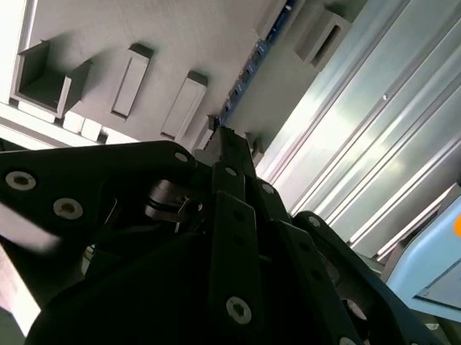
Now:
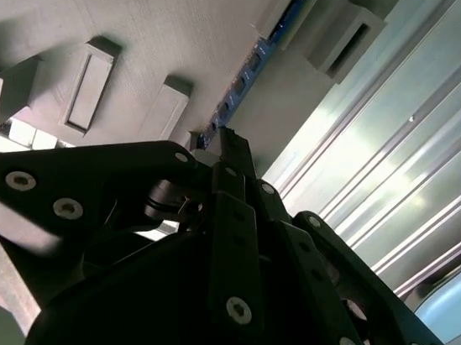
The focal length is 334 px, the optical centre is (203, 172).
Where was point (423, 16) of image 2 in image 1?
[385, 16]
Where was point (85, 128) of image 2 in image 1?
[125, 115]
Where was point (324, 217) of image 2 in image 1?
[319, 183]
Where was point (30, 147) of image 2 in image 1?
[78, 134]
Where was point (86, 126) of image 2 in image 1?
[126, 114]
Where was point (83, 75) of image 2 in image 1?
[125, 73]
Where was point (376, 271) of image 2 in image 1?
[367, 230]
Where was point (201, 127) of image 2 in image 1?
[216, 111]
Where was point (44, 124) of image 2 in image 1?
[93, 114]
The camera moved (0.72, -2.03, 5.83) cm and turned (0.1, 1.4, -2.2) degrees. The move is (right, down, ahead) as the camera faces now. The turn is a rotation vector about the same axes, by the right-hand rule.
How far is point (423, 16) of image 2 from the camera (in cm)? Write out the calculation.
Same point in image 1: (385, 16)
Lens distortion: small
With the camera's turn undone = (385, 16) rotated by (-0.1, -1.4, 2.2) degrees = (380, 26)
Shift in x = 380 - 423 = -43 px
Pixels from centre = 380 - 203 = 177 px
Depth = (focal length · move right - pixels from centre · move ahead) / shift = (334 · 0.72 - 177 · 5.83) / (-43) = (240.48 - 1031.91) / (-43) = -791.43 / (-43) = 18.4 cm
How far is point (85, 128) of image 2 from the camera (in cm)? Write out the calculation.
Same point in image 1: (125, 115)
Lens distortion: small
With the camera's turn undone = (125, 115) rotated by (-0.1, -1.4, 2.2) degrees = (119, 112)
Shift in x = 119 - 85 = 34 px
Pixels from centre = 119 - 203 = -84 px
Depth = (focal length · move right - pixels from centre · move ahead) / shift = (334 · 0.72 - (-84) · 5.83) / 34 = (240.48 - (-489.72)) / 34 = 730.2 / 34 = 21.5 cm
